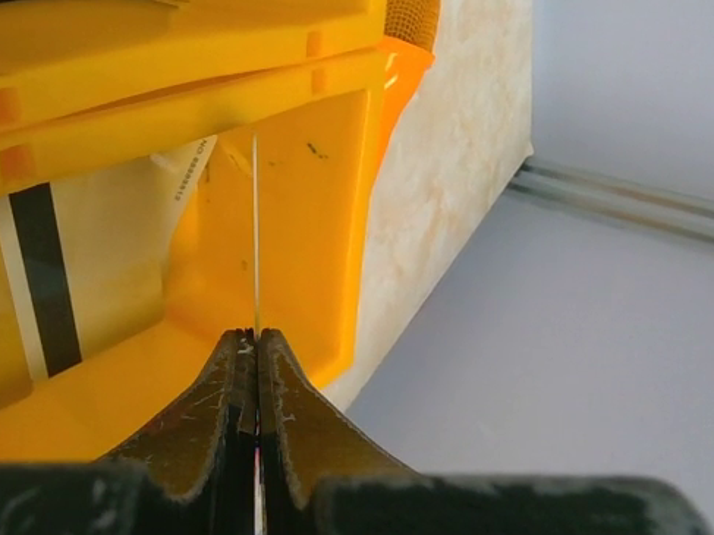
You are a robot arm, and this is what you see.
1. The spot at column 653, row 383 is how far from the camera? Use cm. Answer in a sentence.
The estimated depth of the spot at column 653, row 383 from the camera is 48 centimeters.
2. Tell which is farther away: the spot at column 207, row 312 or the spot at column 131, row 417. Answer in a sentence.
Comparing the spot at column 131, row 417 and the spot at column 207, row 312, the more distant object is the spot at column 207, row 312.
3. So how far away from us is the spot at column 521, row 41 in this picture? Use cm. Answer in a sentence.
In this image, the depth of the spot at column 521, row 41 is roughly 49 centimeters.
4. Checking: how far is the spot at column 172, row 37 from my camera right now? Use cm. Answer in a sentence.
From where the picture was taken, the spot at column 172, row 37 is about 13 centimeters away.
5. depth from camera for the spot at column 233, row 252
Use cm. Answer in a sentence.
The image puts the spot at column 233, row 252 at a depth of 25 centimeters.
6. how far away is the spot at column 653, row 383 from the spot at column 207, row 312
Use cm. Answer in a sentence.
As the crow flies, the spot at column 207, row 312 to the spot at column 653, row 383 is 36 centimeters.
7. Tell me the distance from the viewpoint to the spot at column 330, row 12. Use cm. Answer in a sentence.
The depth of the spot at column 330, row 12 is 18 centimeters.
